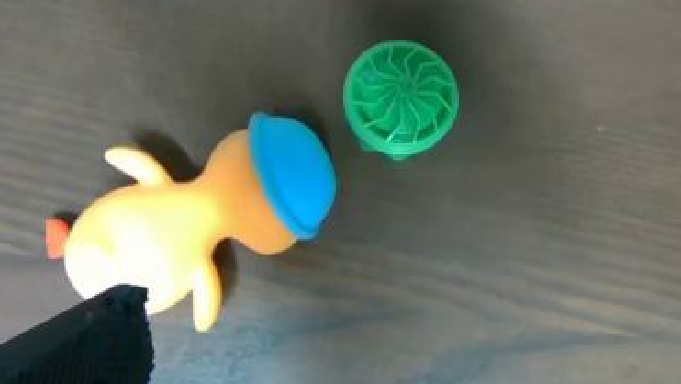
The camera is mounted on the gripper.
The blue cap left of the gripper? yes
find the forward offset of the green ribbed disc from the fingertips along the tool axis
Measure in cm. A rough figure will do. approx. 17 cm
The gripper needs to line up with the green ribbed disc; what side-to-side move does that take? Measure in cm. A rough figure will do. left 1 cm
How much more must the gripper move forward for its fingers to be level with the blue cap? Measure in cm. A rough figure will do. approx. 12 cm
